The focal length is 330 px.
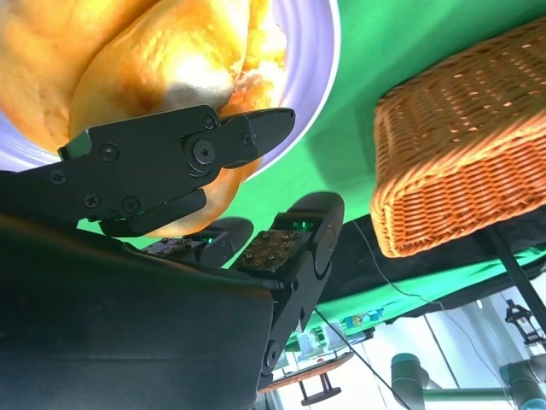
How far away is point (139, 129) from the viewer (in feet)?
0.31

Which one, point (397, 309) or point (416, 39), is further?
point (397, 309)

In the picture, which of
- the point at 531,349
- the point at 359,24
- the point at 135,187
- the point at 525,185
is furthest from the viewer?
the point at 531,349

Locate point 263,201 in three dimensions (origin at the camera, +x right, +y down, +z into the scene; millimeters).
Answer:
(-13, -3, 311)

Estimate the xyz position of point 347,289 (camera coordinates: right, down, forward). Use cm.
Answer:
(16.2, 19.7, 76.0)

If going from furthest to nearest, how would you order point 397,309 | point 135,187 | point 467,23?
point 397,309
point 467,23
point 135,187

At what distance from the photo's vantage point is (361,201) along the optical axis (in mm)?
395

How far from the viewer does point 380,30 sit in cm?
18.2

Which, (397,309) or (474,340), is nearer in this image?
(397,309)

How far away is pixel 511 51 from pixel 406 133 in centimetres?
8.7

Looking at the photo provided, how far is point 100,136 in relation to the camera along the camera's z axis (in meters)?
0.09

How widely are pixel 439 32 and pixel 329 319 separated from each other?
672mm

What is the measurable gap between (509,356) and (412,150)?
1.46m

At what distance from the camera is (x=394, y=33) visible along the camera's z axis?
18.8 cm

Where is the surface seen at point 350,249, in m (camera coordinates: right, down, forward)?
(0.172, 0.107, 0.777)

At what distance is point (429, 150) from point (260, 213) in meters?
0.18

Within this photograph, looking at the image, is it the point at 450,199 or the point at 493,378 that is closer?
the point at 450,199

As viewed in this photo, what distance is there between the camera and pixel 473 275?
30.13 inches

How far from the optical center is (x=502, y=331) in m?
1.26

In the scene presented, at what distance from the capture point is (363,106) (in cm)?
23.9

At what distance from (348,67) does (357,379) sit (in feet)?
5.78

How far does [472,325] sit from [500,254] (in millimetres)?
877

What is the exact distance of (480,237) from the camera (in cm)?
69.9
